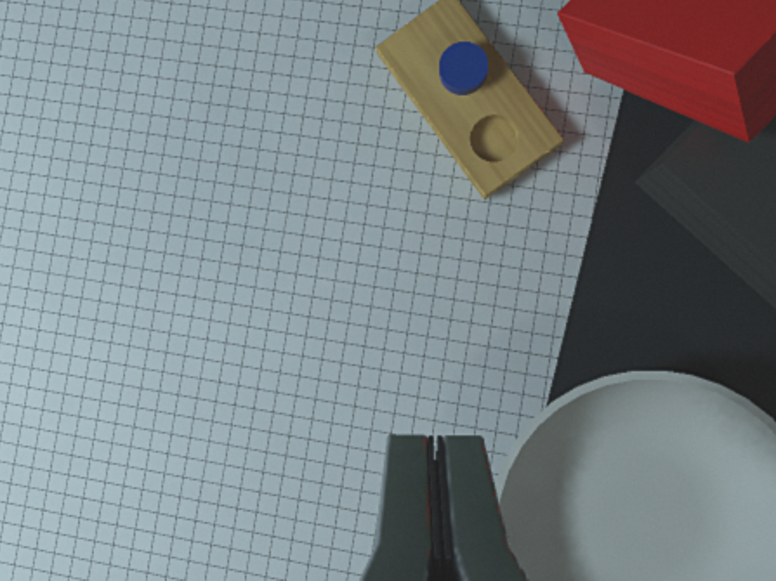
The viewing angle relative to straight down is 6 deg.
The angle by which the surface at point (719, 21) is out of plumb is 51 deg.
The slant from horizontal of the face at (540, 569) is 42 deg.
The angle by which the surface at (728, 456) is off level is 39 deg.
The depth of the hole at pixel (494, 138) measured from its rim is 5 mm.
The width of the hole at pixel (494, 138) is 19 mm.
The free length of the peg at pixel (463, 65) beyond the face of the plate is 7 mm.
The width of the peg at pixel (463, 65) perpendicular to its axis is 19 mm.
